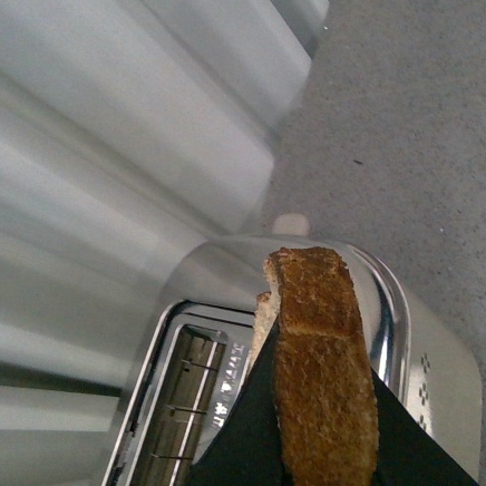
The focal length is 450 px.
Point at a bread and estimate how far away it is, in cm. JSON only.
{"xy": [326, 405], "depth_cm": 6.6}
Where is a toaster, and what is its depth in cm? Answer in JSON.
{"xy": [184, 385], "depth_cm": 24.6}
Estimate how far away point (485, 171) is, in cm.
37.8
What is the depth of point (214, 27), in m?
0.485
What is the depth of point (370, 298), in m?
0.192
